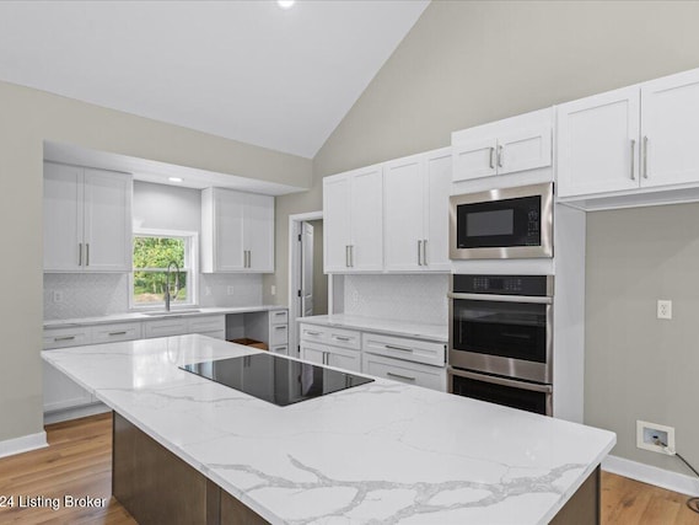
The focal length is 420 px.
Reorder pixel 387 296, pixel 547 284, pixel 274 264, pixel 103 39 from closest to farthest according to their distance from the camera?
pixel 547 284, pixel 103 39, pixel 387 296, pixel 274 264

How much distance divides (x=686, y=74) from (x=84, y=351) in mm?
3446

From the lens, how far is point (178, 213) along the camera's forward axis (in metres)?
5.18

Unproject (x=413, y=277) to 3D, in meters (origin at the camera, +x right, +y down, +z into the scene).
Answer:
(0.60, 0.14, 3.96)

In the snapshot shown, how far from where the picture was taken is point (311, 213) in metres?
5.27

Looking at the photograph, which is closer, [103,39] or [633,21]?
[633,21]

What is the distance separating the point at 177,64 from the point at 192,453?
3461mm

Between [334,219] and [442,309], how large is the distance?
1406mm

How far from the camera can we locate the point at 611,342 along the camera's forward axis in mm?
2742

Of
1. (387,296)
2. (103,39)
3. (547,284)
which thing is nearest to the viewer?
(547,284)

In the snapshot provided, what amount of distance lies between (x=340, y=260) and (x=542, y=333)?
2.22 metres

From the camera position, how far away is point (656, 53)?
8.43 feet

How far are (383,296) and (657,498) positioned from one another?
100 inches

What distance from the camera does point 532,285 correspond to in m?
2.45

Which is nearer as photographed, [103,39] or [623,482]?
[623,482]

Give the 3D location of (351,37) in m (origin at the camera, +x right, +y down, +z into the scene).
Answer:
(0.03, -2.11, 3.99)

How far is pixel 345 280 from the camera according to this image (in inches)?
183

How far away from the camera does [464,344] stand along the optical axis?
276cm

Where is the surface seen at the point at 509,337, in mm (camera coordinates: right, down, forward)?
(968, 454, 2546)

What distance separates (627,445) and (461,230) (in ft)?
5.71

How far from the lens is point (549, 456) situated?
1081 millimetres

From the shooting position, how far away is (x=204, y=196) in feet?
17.4

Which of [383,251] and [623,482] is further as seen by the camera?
[383,251]
